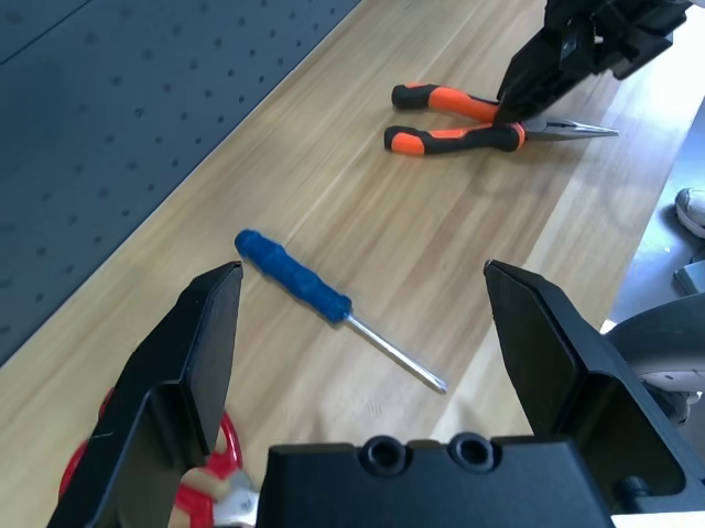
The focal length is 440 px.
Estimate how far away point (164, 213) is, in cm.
29.6
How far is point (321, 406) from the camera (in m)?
0.25
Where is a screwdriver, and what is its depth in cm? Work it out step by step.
Location: (262, 252)
Endpoints: (239, 234), (444, 392)
Apparent size = √((444 - 239)² + (392 - 234)²) = 259 px
True size ≈ 15.4 cm
Depth = focal length × true size / apparent size = 440 × 15.4 / 259 = 26.2 cm
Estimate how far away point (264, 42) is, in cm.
29.4
